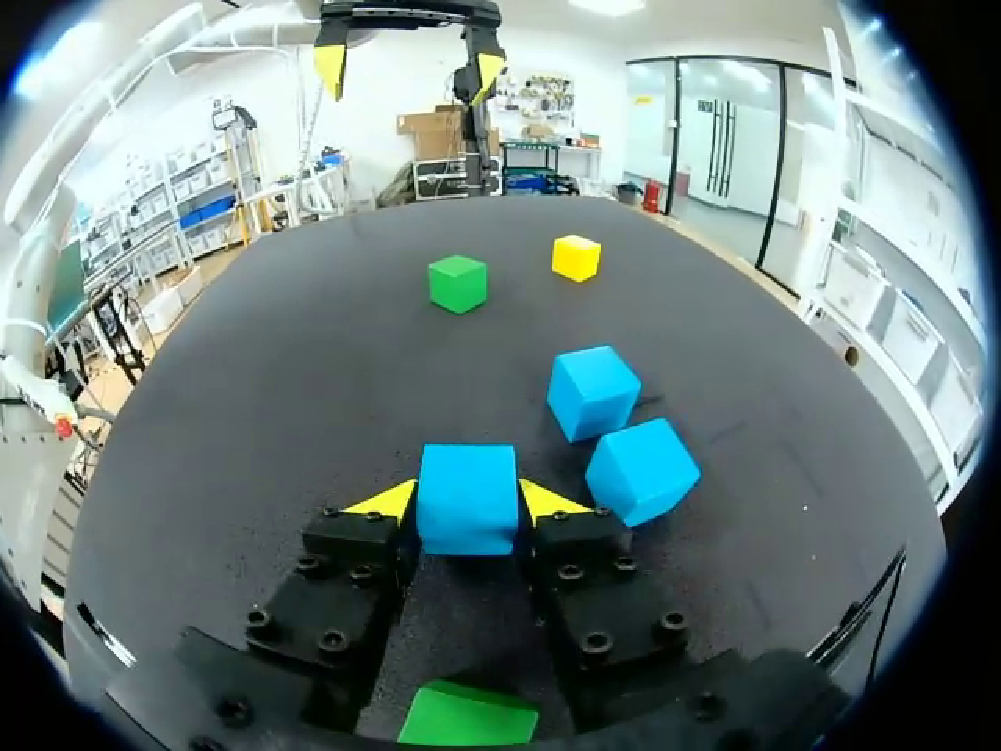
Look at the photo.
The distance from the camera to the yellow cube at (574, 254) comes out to 26 cm.
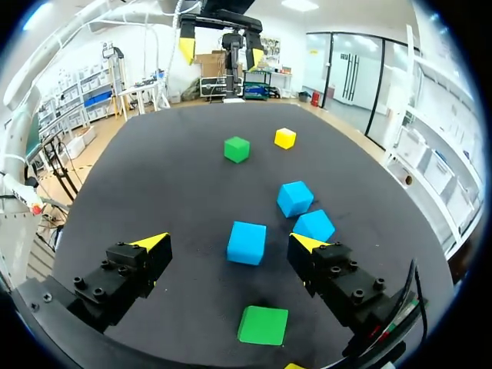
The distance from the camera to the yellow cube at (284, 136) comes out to 30 cm.
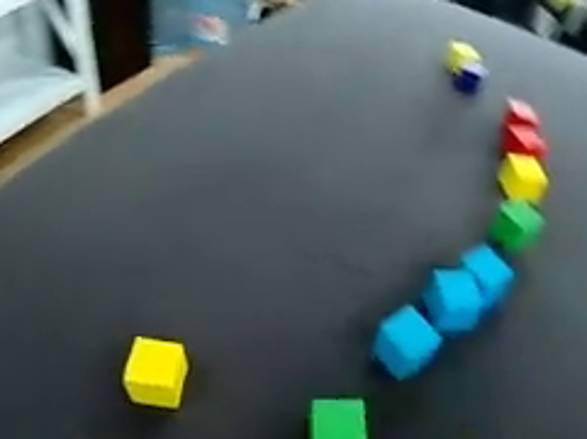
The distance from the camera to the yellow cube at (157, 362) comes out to 30 cm.
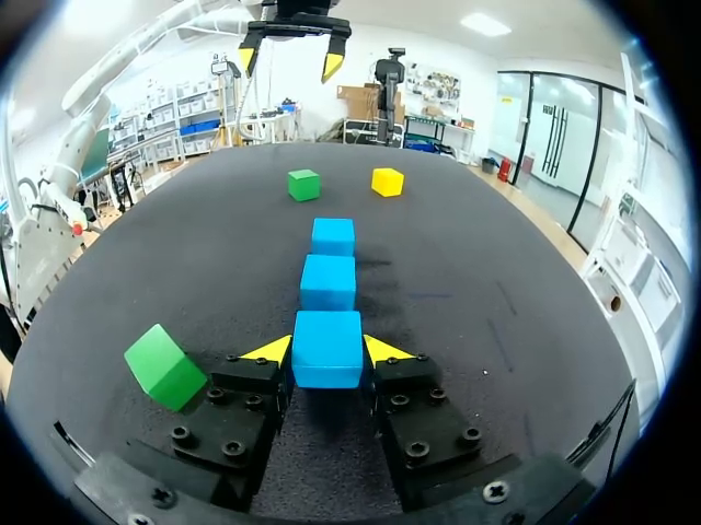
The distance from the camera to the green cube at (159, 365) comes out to 7 cm.
